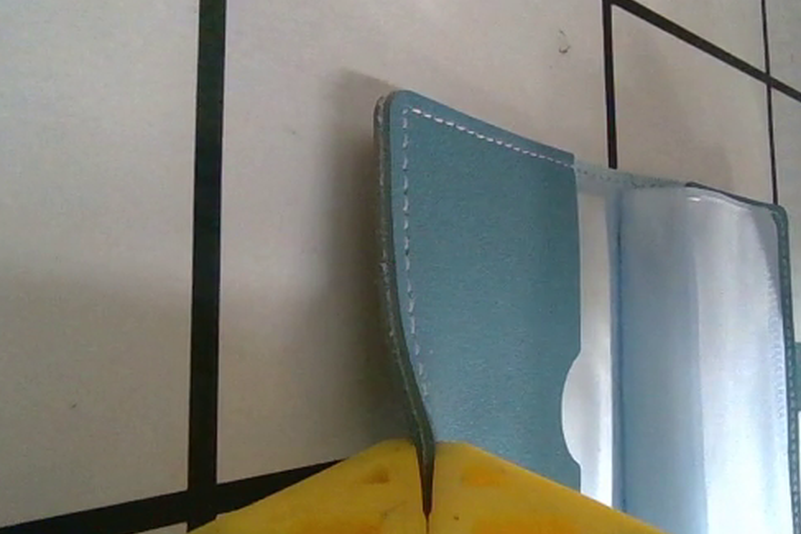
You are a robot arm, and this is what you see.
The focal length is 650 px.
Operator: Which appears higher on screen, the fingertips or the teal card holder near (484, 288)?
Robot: the teal card holder near (484, 288)
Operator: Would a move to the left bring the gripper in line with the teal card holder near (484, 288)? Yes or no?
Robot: no
